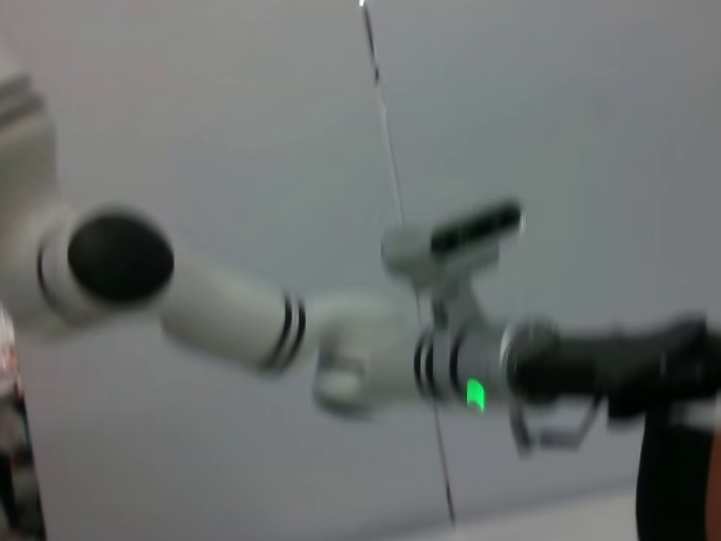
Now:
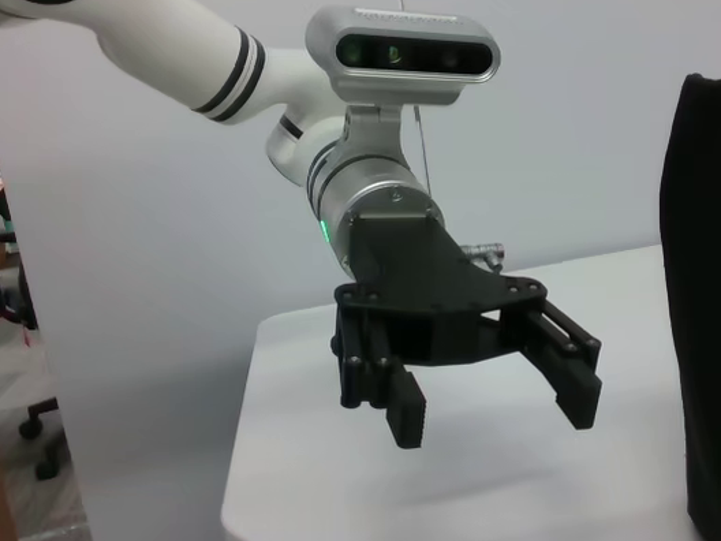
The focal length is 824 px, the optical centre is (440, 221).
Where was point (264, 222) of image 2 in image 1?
[274, 482]
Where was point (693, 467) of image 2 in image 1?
out of view
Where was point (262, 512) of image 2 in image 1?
out of view
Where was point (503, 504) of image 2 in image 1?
out of view
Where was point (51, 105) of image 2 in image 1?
[78, 376]
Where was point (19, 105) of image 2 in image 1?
[49, 377]
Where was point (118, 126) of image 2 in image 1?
[139, 393]
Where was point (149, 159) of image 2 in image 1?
[167, 424]
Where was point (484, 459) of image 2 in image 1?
out of view
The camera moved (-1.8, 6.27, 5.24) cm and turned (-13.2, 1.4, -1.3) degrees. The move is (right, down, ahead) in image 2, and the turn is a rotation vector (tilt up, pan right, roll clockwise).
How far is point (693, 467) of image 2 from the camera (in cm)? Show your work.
Same point in image 1: out of view, so can't triangulate
Estimated depth ≈ 29.8 cm
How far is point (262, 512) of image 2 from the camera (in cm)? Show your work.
Same point in image 1: out of view, so can't triangulate
Estimated depth ≈ 45.2 cm
